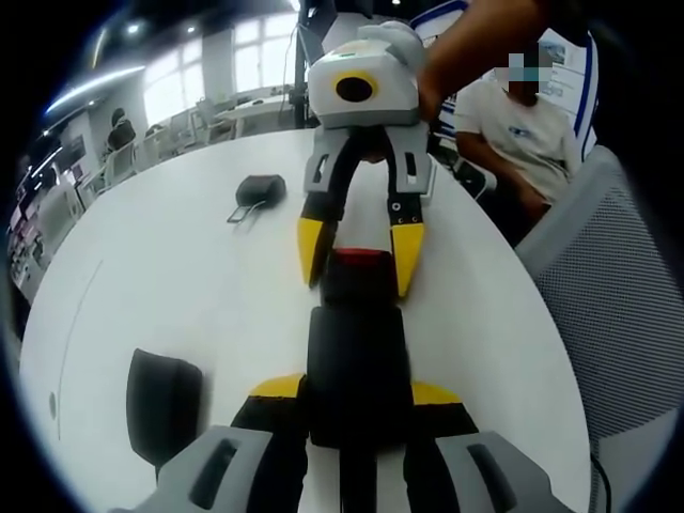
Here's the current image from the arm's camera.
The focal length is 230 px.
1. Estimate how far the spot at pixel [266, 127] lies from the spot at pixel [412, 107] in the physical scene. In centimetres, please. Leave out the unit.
229.6
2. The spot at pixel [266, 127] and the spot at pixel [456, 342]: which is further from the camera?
spot at pixel [266, 127]
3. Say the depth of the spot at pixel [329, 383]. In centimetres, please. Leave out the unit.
9.3
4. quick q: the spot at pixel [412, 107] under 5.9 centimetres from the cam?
no
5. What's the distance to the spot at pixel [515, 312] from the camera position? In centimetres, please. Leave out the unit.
15.6
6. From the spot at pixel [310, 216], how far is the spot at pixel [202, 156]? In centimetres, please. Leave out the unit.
48.4
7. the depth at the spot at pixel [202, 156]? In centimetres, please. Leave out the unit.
40.9
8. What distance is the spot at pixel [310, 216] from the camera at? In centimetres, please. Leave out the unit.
16.2
